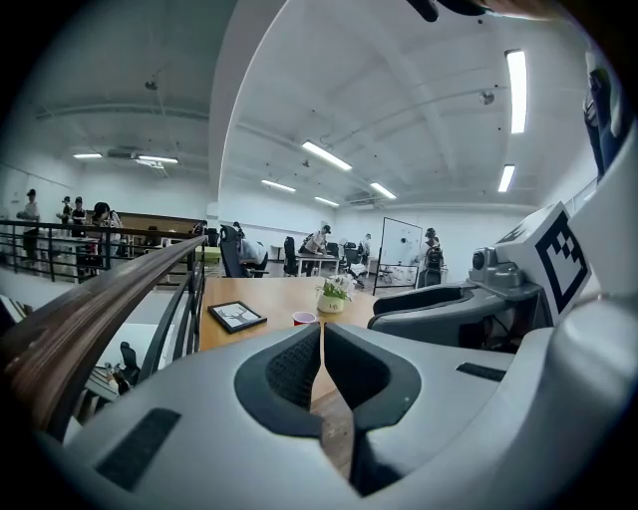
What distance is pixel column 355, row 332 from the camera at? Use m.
0.1 metres
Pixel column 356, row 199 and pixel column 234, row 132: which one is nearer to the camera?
pixel column 234, row 132
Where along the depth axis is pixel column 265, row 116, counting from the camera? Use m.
2.5 metres
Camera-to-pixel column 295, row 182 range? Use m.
5.7 metres
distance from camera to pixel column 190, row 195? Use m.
4.1 metres
